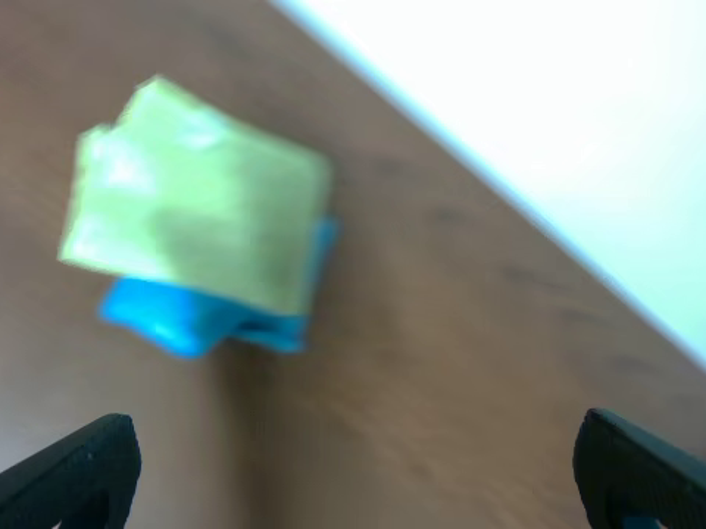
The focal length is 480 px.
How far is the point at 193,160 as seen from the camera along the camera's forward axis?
0.34m

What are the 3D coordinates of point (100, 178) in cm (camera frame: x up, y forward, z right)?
(5.6, 30.6, -16.3)

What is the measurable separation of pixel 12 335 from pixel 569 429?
53.9 cm

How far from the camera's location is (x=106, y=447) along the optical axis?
8.8 cm

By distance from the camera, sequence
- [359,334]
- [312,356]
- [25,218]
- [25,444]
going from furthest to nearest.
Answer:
[359,334], [312,356], [25,218], [25,444]

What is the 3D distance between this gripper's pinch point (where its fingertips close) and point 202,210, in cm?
26.9

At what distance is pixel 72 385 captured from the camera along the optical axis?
1.036 ft

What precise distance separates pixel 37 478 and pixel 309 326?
0.35m

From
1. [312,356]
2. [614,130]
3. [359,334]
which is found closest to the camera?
[312,356]

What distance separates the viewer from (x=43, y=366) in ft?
1.02

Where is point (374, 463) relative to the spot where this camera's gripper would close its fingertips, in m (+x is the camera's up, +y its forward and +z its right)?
(-0.137, 0.312, 0.020)

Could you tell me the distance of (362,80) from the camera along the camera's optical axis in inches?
21.29

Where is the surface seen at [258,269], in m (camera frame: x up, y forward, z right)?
(-0.004, 0.347, -0.069)

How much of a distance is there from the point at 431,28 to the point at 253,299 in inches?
13.54

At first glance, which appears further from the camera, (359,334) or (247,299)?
(359,334)

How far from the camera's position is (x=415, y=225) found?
514 mm

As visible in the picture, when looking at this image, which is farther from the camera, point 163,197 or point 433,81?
point 433,81

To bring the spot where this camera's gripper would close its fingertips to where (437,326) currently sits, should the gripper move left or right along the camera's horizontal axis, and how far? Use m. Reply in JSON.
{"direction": "right", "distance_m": 0.088}

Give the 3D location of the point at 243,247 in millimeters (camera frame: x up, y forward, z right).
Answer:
(12, 343, -79)

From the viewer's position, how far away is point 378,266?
1.550 feet

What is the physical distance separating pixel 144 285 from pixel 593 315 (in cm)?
55.0

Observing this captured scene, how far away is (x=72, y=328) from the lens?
32.6 centimetres

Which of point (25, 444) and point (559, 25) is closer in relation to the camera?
point (25, 444)

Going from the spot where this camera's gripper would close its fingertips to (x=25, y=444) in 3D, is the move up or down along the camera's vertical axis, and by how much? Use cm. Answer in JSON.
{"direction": "down", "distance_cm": 7.9}

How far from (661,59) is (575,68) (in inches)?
2.93

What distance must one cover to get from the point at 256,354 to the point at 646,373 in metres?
0.55

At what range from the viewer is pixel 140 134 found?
0.32 meters
